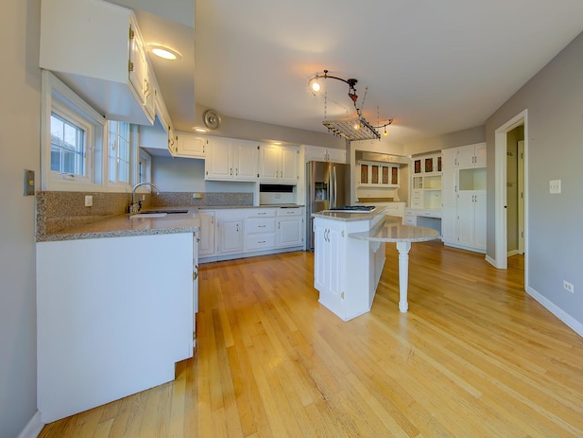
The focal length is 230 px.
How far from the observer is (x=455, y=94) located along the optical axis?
302 cm

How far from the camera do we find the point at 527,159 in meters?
2.55

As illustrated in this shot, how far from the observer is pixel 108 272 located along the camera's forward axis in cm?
117

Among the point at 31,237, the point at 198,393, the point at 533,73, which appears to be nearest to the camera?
the point at 31,237

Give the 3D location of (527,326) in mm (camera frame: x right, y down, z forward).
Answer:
(1965, 897, 1858)

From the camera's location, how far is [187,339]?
1344mm

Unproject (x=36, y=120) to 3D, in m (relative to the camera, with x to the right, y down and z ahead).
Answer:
(-1.21, -0.47, 1.09)

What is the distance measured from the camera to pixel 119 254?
119cm

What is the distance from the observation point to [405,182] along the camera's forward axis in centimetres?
648

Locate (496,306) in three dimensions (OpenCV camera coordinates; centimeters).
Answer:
(203, 86, 221)

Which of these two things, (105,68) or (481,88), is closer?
(105,68)

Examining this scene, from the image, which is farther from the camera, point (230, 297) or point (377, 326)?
point (230, 297)

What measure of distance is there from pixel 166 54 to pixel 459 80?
313 cm

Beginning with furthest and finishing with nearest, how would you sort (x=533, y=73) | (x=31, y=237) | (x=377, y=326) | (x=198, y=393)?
(x=533, y=73) > (x=377, y=326) > (x=198, y=393) > (x=31, y=237)

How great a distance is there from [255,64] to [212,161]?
1.93 meters

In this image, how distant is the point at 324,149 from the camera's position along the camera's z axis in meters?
4.81

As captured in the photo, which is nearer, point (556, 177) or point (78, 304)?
point (78, 304)

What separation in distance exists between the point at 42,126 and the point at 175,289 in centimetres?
104

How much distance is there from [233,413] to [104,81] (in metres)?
1.87

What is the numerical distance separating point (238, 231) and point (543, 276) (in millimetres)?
3951

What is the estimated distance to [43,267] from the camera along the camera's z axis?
3.53 ft

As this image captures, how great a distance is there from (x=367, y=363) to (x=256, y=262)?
2.63 metres

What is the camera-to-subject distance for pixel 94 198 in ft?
5.63
